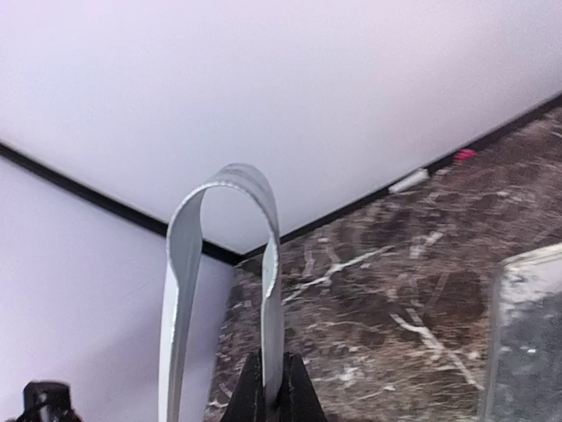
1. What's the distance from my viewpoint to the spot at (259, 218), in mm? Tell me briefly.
Along the camera's viewing axis, the spot at (259, 218) is 586 mm out.
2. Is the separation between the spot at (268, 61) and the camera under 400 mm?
yes
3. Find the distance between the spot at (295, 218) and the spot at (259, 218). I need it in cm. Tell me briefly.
The distance from the spot at (295, 218) to the spot at (259, 218) is 7.3 cm.
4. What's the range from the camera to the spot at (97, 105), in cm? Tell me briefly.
From where the picture was taken, the spot at (97, 105) is about 37.6 cm away.
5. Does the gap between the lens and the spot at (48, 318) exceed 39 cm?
yes
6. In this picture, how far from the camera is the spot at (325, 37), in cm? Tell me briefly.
The spot at (325, 37) appears at a camera distance of 25.9 cm.
